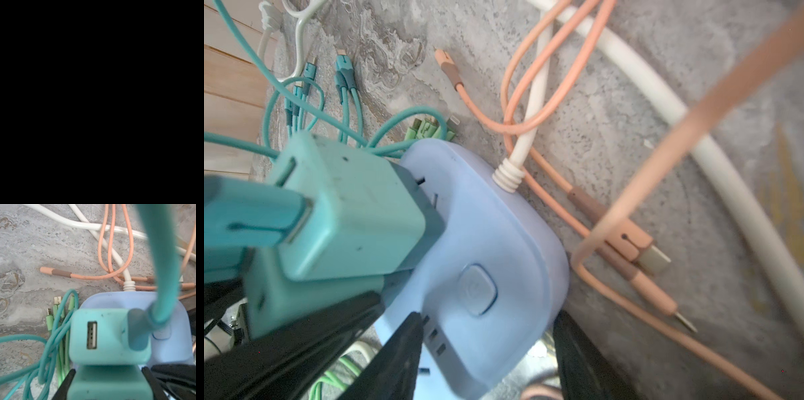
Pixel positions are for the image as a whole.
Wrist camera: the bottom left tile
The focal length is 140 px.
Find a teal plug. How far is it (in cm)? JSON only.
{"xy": [107, 390], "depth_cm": 6.3}
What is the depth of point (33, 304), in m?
0.145
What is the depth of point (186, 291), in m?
0.153
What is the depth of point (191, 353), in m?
0.115
